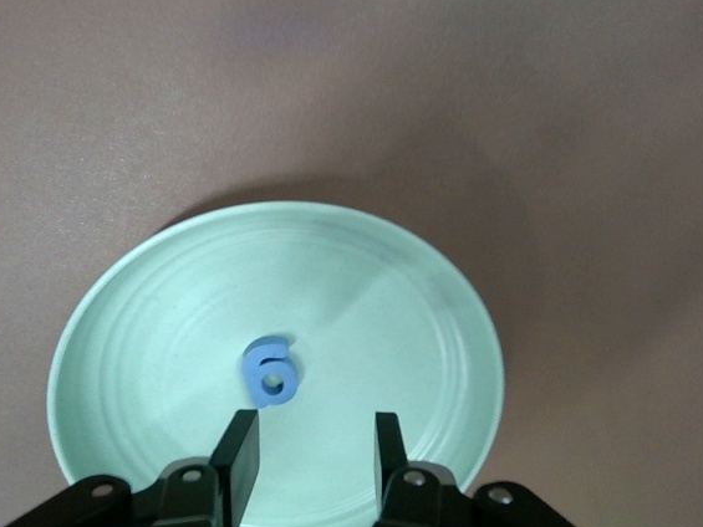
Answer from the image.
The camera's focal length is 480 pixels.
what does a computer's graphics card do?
it processes and renders the images that get shown on the screen.

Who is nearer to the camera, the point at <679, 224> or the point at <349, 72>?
The nearer one is the point at <349, 72>.

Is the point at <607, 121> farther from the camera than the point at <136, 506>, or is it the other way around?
The point at <607, 121>, by depth.

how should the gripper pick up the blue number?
grip it gently by its sides and lift it straight up so it doesn't slip.

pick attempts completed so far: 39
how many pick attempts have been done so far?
39 pick attempts have been completed so far.

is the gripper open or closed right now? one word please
open

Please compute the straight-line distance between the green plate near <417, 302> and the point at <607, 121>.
It comes to 11.8 centimetres.

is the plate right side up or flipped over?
right side up

